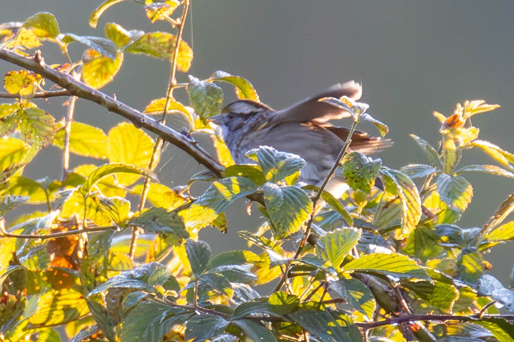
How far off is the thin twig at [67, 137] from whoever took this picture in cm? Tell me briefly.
About 72.5 cm.
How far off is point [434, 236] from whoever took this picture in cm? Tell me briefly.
About 65.6 cm.
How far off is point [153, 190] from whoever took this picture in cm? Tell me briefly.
About 71.3 cm.
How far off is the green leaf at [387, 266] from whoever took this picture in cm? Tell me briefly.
About 55.2 cm.
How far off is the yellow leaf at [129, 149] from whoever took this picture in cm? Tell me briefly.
About 73.5 cm.
